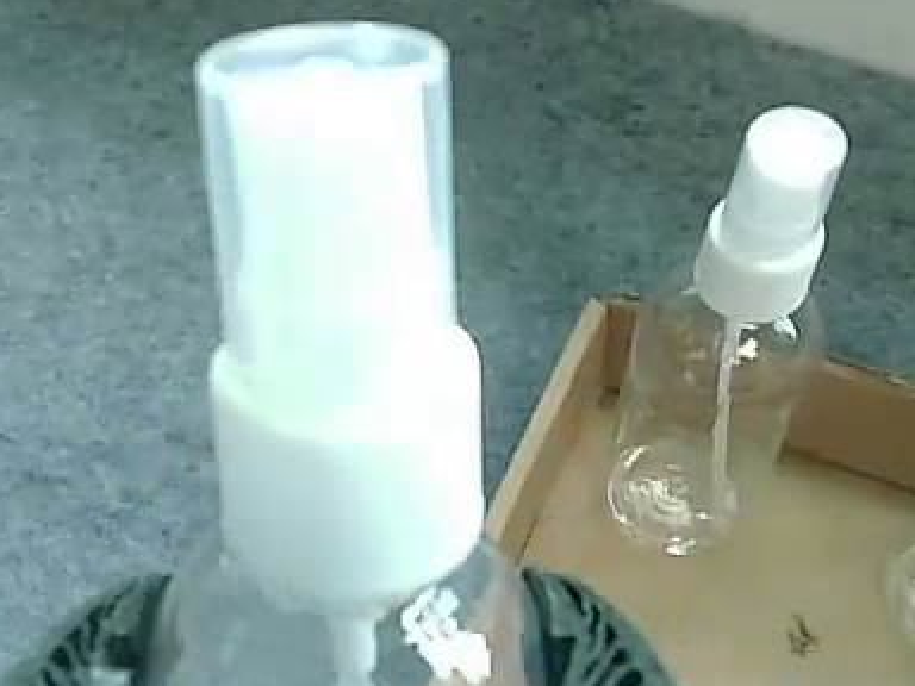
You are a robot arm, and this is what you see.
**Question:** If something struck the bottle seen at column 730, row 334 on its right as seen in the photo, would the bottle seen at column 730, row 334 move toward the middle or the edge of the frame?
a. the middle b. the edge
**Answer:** a

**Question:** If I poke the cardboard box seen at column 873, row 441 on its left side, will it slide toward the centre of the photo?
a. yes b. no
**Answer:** b

